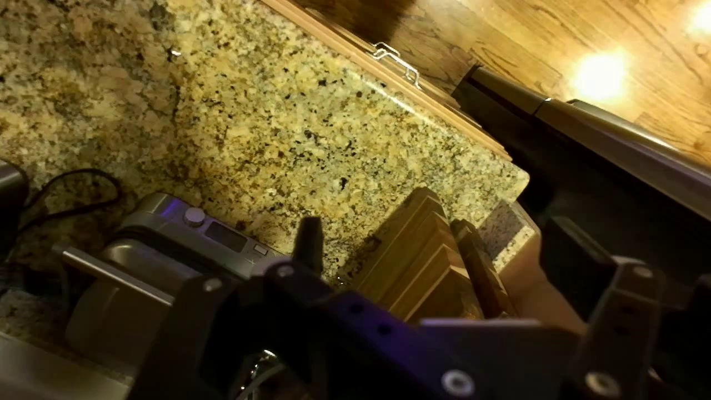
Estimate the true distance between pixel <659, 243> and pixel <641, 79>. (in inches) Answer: 57.1 inches
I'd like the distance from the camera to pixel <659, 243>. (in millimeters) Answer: 435 millimeters
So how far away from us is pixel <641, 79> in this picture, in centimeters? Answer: 155.8 centimeters
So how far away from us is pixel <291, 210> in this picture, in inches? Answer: 27.2 inches
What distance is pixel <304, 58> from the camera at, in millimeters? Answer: 593 millimeters
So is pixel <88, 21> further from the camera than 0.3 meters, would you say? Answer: yes
